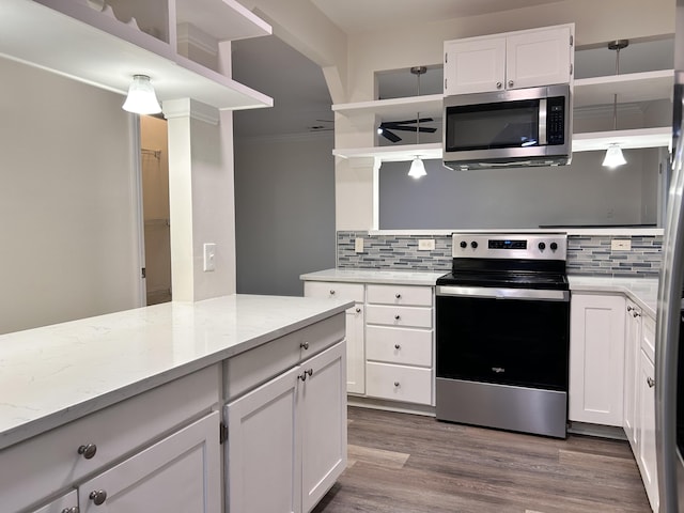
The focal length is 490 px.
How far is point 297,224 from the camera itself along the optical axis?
7.28 m

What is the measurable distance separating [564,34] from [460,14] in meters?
0.76

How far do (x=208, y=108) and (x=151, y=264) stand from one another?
2.27 m

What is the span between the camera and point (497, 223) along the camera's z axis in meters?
6.64

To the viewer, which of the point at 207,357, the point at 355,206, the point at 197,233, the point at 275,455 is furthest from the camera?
the point at 355,206

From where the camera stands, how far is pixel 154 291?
4043 millimetres

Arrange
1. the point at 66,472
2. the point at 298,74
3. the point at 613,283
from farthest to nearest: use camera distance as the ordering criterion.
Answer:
the point at 298,74
the point at 613,283
the point at 66,472

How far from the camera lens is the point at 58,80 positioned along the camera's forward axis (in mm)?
2818

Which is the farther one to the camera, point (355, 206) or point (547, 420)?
point (355, 206)

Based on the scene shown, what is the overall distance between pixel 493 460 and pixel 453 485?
36 centimetres

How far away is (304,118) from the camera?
627 cm

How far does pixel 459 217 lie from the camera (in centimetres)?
688

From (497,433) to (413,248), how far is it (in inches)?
53.7

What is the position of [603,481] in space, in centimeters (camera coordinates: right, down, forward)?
(123, 106, 232)

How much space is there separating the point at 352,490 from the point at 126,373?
1523mm

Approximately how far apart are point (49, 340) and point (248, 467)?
0.68m

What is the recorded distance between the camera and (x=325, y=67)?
3.57 metres

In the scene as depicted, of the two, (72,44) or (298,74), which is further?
(298,74)

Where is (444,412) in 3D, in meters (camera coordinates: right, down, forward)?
(0.63, 0.95, 3.02)

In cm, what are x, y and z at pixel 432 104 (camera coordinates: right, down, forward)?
(60, -101, 326)

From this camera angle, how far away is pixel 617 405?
2682mm

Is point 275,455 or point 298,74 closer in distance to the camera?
point 275,455

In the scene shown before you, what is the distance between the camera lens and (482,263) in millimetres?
3264
